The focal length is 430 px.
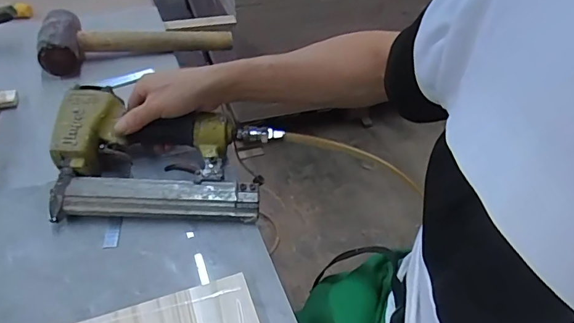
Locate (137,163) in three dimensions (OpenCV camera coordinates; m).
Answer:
(-0.176, 0.002, 0.502)

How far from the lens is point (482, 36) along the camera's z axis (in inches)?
9.99

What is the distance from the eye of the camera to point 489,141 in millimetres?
236

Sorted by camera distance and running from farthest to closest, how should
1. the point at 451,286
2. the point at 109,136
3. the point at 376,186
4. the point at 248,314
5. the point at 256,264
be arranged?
1. the point at 376,186
2. the point at 109,136
3. the point at 256,264
4. the point at 248,314
5. the point at 451,286

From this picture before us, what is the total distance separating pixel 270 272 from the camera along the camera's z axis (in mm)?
418

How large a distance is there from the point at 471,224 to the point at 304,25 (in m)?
1.083

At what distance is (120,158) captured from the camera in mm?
481

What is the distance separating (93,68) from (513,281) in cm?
61.8

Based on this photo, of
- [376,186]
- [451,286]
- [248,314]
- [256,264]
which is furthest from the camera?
[376,186]

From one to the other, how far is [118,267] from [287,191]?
98.4 cm

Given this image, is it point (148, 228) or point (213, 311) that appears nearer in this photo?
point (213, 311)

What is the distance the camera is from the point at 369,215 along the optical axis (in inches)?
51.32

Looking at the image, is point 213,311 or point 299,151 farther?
point 299,151

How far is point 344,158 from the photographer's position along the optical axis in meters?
1.406

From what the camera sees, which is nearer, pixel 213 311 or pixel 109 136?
pixel 213 311

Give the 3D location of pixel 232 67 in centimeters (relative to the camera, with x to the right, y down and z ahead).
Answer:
(-5.9, -10.1, 46.1)

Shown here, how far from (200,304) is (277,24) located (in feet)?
3.188

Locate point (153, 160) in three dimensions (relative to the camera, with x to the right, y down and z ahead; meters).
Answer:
(-0.160, -0.001, 0.514)

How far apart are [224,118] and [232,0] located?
729 mm

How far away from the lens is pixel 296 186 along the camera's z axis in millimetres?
1389

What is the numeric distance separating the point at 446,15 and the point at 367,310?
29.7 centimetres

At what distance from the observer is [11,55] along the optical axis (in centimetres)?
64.8

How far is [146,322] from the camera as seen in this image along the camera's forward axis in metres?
0.372
